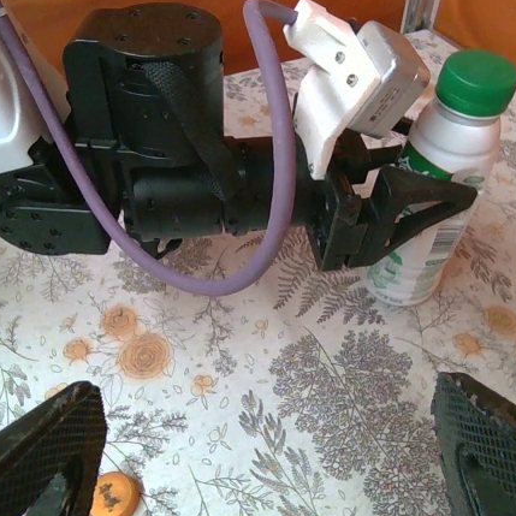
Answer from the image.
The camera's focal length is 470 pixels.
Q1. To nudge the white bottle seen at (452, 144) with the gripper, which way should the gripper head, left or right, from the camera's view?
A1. Right.

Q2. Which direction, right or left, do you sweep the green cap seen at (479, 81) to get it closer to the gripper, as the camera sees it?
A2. Left.

